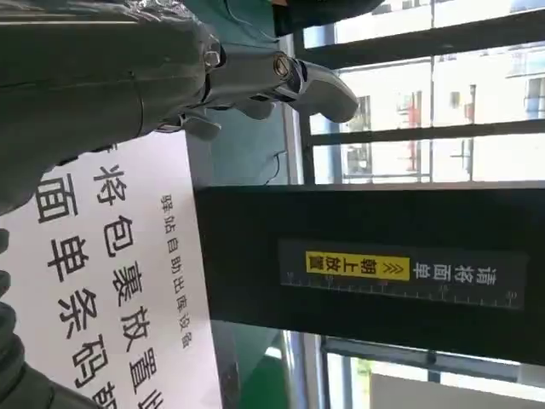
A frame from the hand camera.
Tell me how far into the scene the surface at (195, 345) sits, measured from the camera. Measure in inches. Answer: 13.2 inches
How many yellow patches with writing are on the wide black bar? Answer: There is one yellow patch with writing on the black bar.
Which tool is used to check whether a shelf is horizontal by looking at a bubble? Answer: A spirit level
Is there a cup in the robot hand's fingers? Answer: No, there isn't.
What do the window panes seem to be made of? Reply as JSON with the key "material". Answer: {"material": "glass"}
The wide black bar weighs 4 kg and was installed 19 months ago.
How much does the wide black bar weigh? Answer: 4 kg
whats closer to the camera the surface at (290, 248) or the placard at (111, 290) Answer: the placard at (111, 290)
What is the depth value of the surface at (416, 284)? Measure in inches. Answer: 10.6 inches
